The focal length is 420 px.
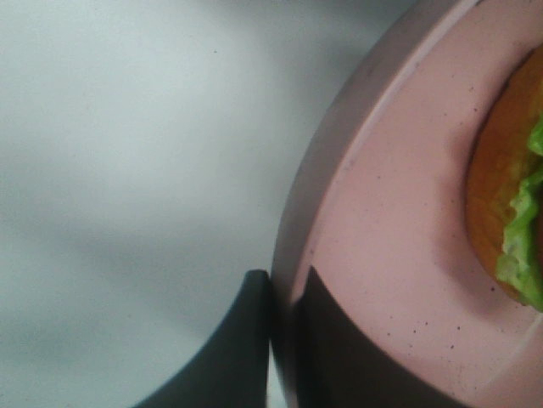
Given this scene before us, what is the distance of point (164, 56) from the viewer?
204 millimetres

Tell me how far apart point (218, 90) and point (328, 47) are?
7.4cm

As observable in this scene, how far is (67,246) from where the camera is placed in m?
0.213

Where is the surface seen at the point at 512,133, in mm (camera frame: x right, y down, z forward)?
(75, -17, 133)

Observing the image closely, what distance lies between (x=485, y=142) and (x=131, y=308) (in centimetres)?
19.4

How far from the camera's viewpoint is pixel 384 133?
12.1 cm

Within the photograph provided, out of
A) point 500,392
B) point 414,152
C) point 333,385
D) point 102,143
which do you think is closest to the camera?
point 333,385

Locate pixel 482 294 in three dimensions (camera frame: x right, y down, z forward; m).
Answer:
(0.078, 0.039, 0.159)

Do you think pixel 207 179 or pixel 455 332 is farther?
pixel 207 179

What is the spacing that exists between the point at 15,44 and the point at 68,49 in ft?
0.065

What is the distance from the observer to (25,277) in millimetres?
209

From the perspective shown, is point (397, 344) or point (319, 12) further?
point (319, 12)

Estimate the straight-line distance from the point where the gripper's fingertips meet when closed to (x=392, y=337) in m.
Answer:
0.051

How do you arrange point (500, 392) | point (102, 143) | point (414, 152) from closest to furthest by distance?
point (414, 152) → point (500, 392) → point (102, 143)

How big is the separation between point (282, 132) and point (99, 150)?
0.332ft

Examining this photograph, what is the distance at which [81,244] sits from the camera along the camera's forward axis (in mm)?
216

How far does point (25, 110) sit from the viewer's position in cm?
18.7

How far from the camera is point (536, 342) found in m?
0.167

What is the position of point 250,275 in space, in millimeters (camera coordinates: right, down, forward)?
(-5, 22, 110)

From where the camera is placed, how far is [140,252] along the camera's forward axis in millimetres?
231

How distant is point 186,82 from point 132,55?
0.028m

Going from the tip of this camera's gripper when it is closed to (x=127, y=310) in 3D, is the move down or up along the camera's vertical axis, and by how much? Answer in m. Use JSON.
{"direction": "down", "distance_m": 0.036}

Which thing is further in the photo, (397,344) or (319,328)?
(397,344)

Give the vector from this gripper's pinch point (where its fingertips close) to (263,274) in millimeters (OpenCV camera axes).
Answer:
(-2, -9, -9)

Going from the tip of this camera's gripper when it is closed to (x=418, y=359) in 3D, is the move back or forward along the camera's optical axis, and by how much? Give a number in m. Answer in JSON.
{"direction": "forward", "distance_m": 0.031}

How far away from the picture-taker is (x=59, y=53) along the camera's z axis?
0.186 metres

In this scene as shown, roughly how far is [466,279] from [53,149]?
0.183 meters
